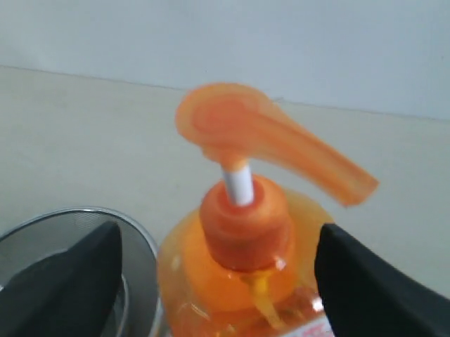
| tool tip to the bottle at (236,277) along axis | 1.4 centimetres. |
